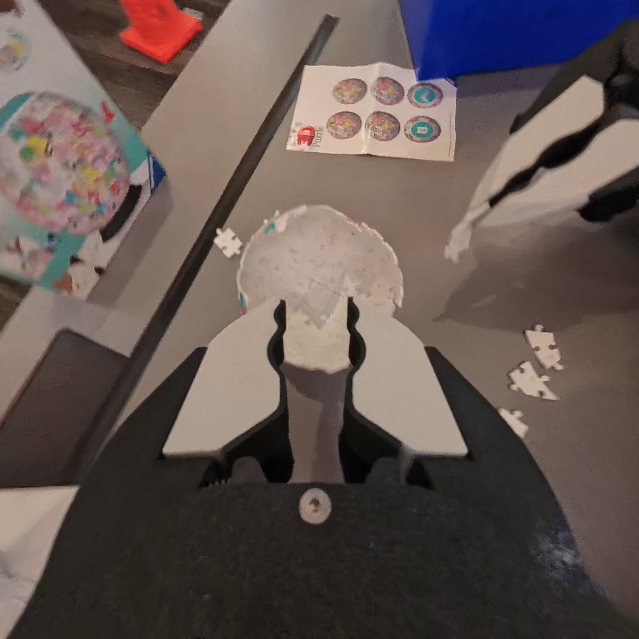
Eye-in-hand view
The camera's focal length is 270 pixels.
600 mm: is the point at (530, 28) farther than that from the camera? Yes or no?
no

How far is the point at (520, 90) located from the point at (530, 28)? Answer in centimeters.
5.7 cm

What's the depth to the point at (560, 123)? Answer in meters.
0.160 m

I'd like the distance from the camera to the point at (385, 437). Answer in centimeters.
6.5 cm

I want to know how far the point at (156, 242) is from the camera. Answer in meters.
0.327 m

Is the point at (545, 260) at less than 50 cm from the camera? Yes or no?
yes

